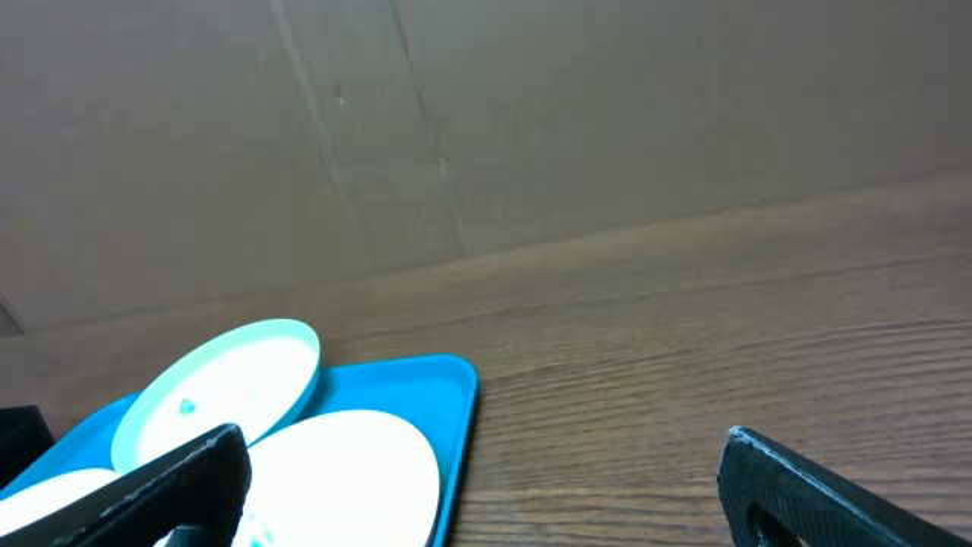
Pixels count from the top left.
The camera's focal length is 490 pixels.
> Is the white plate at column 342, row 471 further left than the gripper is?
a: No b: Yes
b
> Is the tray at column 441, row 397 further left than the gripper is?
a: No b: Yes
b
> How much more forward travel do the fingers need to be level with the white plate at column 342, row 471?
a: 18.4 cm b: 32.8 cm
a
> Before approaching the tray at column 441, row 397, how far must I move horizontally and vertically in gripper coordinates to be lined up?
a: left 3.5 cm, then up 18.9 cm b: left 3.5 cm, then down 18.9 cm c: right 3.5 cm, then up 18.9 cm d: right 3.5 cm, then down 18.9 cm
b
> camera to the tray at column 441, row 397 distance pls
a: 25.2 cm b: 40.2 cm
b
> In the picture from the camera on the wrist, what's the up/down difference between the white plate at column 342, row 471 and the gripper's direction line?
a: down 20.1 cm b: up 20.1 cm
a
